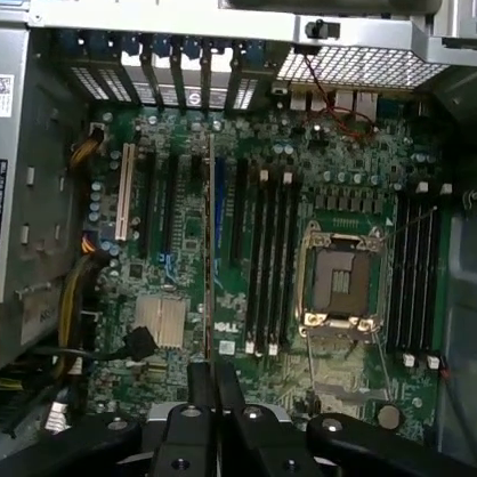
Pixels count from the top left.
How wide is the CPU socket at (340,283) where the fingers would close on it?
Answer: 75 mm.
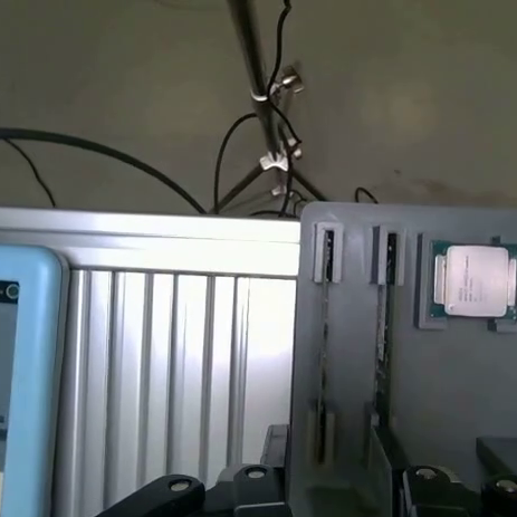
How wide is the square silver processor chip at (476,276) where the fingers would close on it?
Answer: 49 mm.
